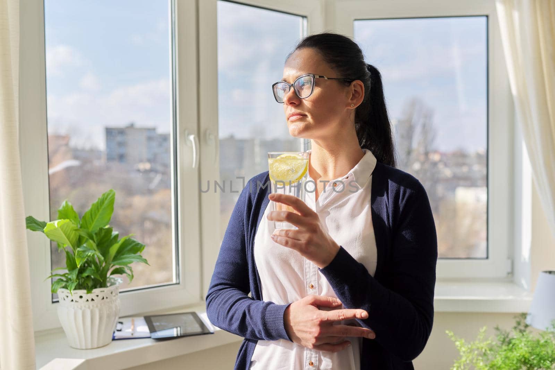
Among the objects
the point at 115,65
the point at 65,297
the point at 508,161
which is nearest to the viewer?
the point at 65,297

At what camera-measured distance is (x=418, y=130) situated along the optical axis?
8.52 feet

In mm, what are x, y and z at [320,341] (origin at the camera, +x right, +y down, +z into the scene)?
(98, 358, 1092)

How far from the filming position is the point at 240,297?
1.23 meters

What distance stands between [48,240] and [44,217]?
9 centimetres

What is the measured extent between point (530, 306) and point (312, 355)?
1.45 meters

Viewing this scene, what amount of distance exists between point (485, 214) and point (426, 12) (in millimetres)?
1134

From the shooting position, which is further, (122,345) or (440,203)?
(440,203)

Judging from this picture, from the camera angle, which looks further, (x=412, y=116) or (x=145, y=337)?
(x=412, y=116)

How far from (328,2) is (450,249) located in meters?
1.50

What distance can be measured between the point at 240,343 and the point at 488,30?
2059 mm

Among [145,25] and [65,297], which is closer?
[65,297]

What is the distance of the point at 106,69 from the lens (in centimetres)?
203

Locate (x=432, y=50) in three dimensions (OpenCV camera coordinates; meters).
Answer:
(0.85, -0.74, 2.60)

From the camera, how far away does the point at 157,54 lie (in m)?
2.16

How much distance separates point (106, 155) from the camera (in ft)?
6.67

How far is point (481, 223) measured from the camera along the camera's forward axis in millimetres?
2605

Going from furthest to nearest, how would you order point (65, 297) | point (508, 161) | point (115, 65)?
point (508, 161)
point (115, 65)
point (65, 297)

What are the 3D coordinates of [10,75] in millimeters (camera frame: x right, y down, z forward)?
(-734, -301, 1313)

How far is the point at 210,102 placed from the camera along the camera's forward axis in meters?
2.24

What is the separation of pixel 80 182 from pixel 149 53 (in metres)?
0.65

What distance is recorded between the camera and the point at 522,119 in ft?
7.45

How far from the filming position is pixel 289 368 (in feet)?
3.88
